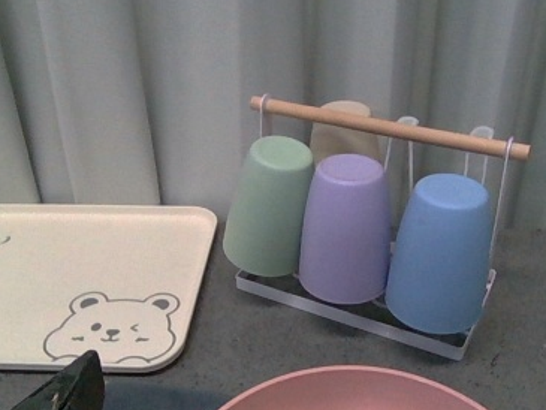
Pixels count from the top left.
After a 80 mm push forward along its pointing axis, is the end effector still shy of the pink bowl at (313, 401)? Return a boolean. -> true
To aim straight at the pink bowl, how far up or down in the tool frame should the gripper travel in mm? -> 200 down
